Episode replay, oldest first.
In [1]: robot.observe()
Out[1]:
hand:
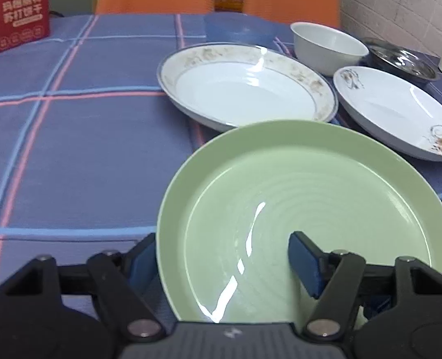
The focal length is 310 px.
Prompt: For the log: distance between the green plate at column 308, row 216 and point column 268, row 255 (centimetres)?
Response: I get 3.4 centimetres.

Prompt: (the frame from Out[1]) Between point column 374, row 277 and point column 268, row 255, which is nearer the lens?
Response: Point column 374, row 277.

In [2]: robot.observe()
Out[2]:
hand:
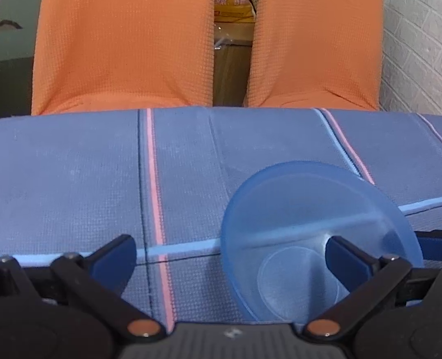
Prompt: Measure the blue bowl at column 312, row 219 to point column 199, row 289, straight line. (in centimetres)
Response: Straight line: 6.5 centimetres.

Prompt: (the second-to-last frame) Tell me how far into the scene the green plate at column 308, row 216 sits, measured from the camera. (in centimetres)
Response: Around 16.7 centimetres.

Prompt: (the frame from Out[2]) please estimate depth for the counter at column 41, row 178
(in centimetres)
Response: Looks like 17.2 centimetres.

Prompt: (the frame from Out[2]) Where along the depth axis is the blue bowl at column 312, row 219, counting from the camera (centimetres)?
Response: Somewhere near 14.3 centimetres.

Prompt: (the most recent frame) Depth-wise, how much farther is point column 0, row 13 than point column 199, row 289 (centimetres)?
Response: It's 66.2 centimetres deeper.

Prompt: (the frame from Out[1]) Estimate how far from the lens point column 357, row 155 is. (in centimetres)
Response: 18.4 centimetres from the camera.

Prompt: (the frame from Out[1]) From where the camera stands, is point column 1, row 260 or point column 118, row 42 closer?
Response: The closer one is point column 1, row 260.

